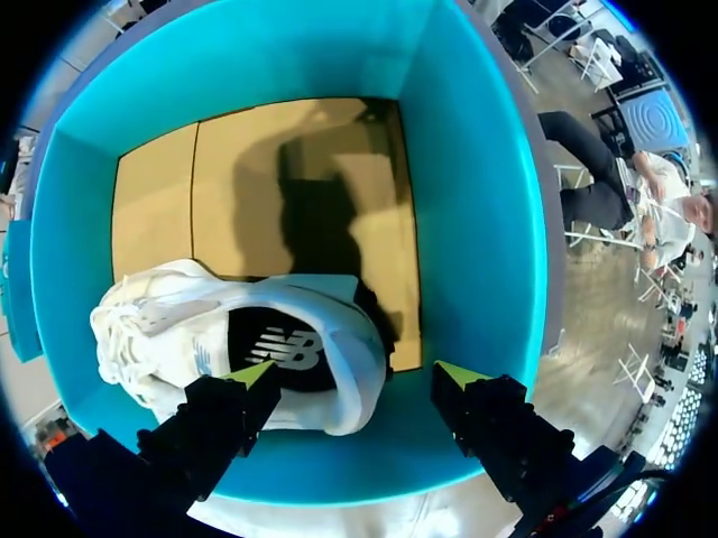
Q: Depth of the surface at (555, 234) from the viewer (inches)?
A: Around 9.2 inches.
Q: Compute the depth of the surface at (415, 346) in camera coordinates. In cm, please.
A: It's 21.3 centimetres away.
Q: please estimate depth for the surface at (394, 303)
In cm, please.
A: Depth: 20.9 centimetres.
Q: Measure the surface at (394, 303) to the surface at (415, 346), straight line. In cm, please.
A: Roughly 4.9 centimetres in a straight line.
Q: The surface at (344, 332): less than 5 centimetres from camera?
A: no
